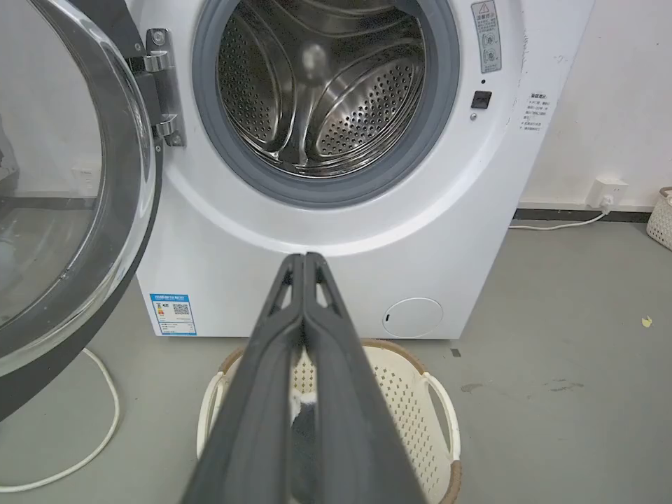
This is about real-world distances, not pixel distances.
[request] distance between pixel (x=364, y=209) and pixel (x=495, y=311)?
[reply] 48.9 centimeters.
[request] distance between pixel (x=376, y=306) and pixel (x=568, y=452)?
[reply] 38.7 centimeters.
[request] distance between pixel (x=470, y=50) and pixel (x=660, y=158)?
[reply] 110.7 centimeters.
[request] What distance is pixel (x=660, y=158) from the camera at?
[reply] 110.0 centimeters.
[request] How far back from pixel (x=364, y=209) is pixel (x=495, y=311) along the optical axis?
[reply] 29.6 centimeters.
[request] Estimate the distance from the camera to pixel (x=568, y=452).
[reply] 57.2 centimeters.
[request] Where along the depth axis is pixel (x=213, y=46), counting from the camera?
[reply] 38.7 centimeters.
